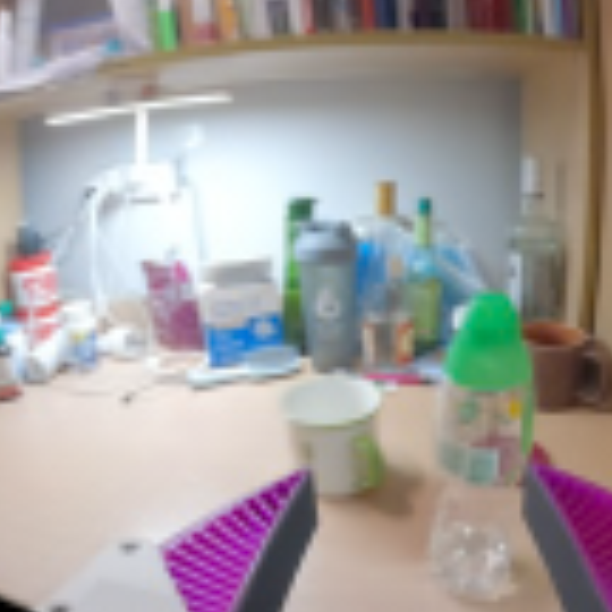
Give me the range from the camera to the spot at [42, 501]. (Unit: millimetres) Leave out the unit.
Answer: 450
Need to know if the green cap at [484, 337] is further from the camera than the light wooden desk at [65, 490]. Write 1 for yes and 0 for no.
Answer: 0
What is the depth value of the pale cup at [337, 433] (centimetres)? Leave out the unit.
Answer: 42.9
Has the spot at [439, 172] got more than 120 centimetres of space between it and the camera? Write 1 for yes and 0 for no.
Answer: 0
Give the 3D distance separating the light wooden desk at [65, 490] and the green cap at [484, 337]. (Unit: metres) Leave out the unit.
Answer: 0.468
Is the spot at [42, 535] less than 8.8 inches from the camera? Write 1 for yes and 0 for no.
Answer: 0
